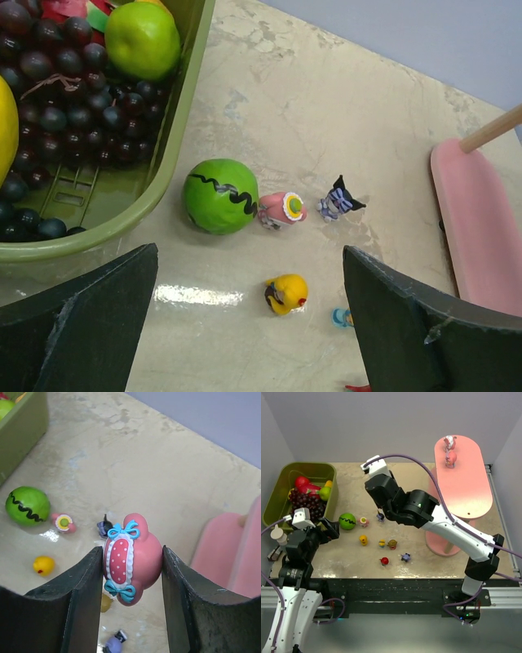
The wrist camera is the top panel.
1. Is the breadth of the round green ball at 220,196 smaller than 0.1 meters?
yes
